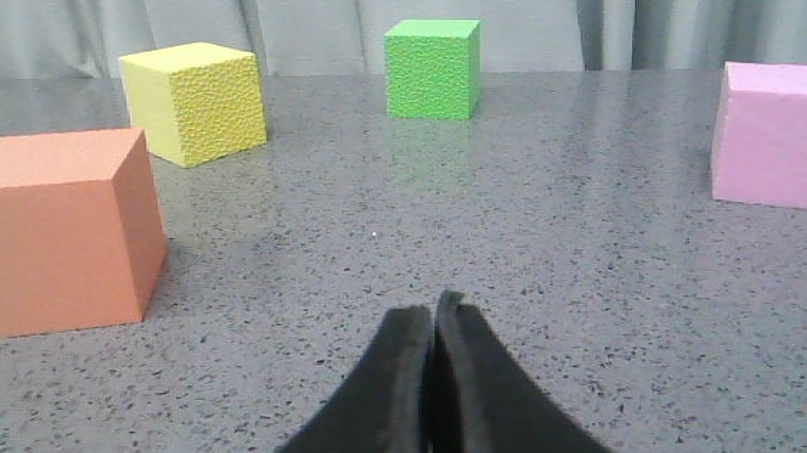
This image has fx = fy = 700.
**Question:** Need depth of the green cube @ x=432, y=55 from the camera. Give it in metres. Answer in JSON.
**Answer:** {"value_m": 0.493}

**Question:** Estimate the yellow cube @ x=192, y=92's real width, not how big it looks in the image. Give it in metres. Answer in JSON.
**Answer:** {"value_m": 0.084}

